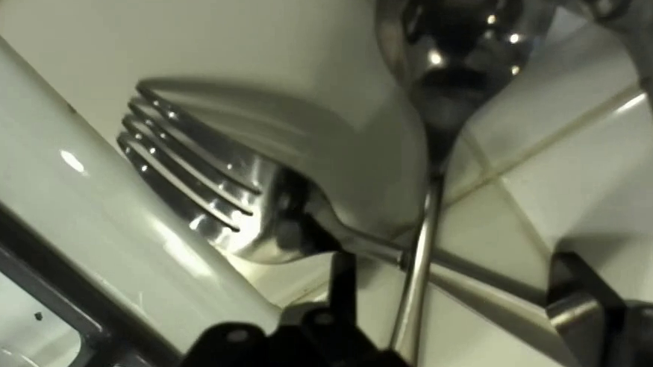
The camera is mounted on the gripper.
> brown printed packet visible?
No.
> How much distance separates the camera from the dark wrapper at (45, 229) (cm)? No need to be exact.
I can't tell, because I don't see any dark wrapper.
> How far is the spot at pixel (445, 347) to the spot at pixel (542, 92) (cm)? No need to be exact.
9 centimeters.
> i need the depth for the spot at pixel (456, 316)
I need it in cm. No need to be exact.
17 centimeters.
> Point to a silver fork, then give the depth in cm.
(234, 182), 15 centimeters
